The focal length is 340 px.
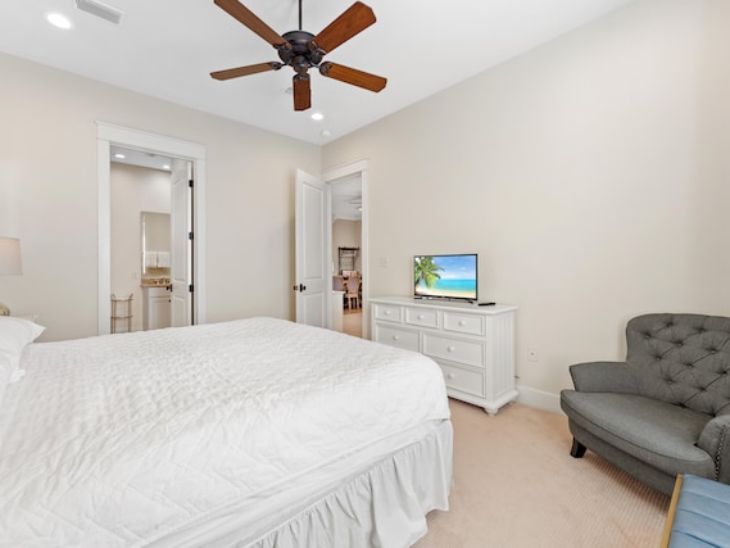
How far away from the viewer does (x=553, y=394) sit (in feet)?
8.86

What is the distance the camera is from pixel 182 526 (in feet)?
2.69

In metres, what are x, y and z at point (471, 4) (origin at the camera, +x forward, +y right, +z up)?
(2.24, 0.69, 1.76)

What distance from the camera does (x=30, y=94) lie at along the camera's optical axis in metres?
2.67

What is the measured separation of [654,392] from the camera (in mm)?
1996

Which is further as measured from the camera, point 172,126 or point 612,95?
point 172,126

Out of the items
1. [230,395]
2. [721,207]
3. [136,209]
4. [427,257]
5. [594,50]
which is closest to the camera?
[230,395]

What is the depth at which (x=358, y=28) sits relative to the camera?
180 cm

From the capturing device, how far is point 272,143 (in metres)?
4.21

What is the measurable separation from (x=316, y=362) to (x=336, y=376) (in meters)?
0.24

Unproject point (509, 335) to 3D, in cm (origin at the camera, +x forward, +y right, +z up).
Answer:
(283, 118, -51)

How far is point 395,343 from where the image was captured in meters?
3.24

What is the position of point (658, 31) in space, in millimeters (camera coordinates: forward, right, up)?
(2239, 1871, 1549)

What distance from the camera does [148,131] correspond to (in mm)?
3263

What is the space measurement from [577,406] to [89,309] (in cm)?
381

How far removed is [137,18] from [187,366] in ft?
7.91

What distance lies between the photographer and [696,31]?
212cm

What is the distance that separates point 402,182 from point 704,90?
7.65 ft

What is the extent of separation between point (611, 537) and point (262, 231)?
387cm

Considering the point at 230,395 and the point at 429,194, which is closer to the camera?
the point at 230,395

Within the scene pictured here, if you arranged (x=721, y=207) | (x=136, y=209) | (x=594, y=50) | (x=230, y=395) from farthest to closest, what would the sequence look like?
(x=136, y=209)
(x=594, y=50)
(x=721, y=207)
(x=230, y=395)

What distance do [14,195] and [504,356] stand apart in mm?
4129

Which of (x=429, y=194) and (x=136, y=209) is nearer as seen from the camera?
(x=429, y=194)
